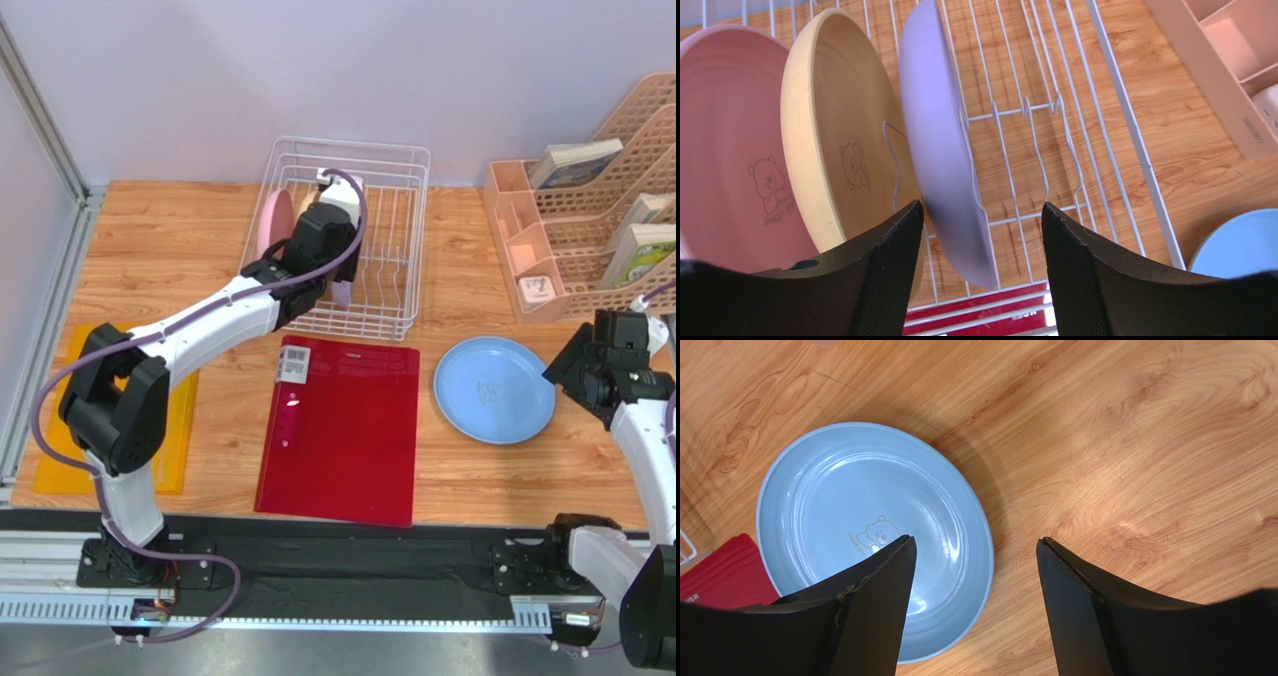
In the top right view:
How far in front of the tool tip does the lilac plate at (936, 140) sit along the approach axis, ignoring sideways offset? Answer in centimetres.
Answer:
1.1 cm
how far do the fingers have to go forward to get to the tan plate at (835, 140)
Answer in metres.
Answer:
0.051 m
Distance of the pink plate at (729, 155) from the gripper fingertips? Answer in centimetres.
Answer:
15.2 cm
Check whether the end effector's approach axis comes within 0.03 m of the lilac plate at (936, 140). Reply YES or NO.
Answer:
NO
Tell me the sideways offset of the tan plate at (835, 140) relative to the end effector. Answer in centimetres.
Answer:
9.1 cm to the left
